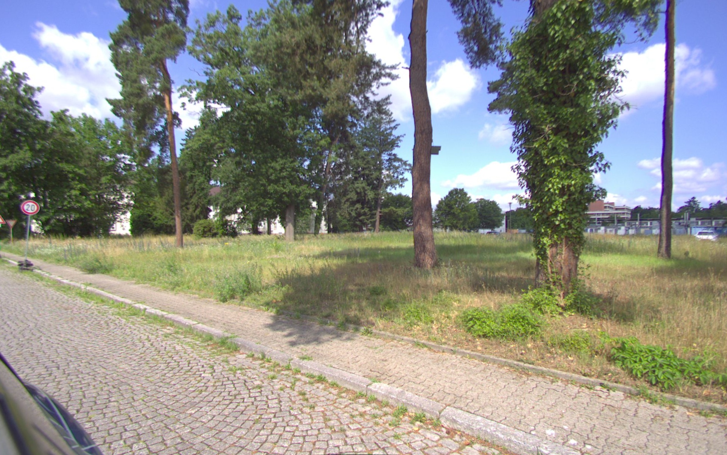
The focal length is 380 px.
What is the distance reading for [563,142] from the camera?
5.10 m

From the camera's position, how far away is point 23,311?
7237 mm

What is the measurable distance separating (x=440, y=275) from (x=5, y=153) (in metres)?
45.2

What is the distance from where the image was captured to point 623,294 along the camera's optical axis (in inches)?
242

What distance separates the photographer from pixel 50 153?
134 ft

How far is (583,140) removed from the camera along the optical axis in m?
5.24

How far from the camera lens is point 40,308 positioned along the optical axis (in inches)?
299

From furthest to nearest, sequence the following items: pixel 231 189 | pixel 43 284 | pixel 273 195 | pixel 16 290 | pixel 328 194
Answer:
pixel 231 189
pixel 328 194
pixel 273 195
pixel 43 284
pixel 16 290

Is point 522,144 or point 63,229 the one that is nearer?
point 522,144

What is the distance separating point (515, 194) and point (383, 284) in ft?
11.2

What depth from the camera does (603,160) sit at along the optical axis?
5304 mm

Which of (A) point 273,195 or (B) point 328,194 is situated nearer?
(A) point 273,195

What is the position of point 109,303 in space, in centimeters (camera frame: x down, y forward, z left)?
(165, 825, 541)

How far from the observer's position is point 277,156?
4066 centimetres

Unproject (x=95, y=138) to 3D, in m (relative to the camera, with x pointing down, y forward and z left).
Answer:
(-11.48, 51.21, 35.58)

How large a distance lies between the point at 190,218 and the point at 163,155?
51.6 m

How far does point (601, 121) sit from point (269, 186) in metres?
44.5

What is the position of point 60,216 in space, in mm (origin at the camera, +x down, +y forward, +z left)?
(-1006, 39354, 30981)

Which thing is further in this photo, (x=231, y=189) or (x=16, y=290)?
(x=231, y=189)

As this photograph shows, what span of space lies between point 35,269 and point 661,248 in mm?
27325

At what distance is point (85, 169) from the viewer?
49.7 meters

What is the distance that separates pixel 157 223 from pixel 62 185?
31381 mm

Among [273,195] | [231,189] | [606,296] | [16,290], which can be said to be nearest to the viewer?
[606,296]
